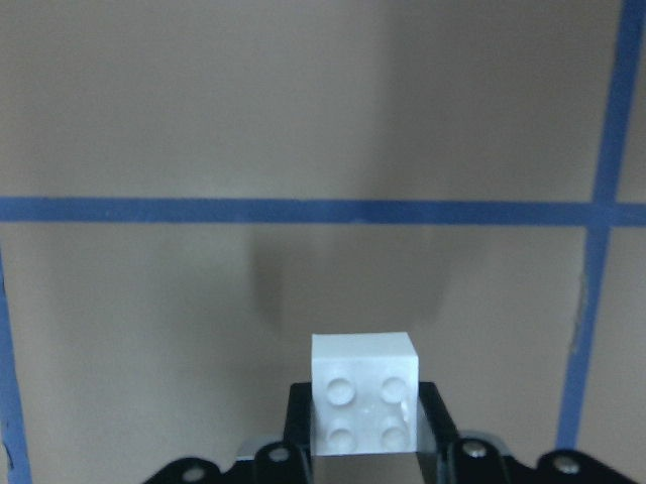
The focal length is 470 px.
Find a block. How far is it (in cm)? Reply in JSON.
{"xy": [364, 373], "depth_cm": 13.9}
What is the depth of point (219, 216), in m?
0.18
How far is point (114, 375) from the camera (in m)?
0.20
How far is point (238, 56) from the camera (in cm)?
17.1
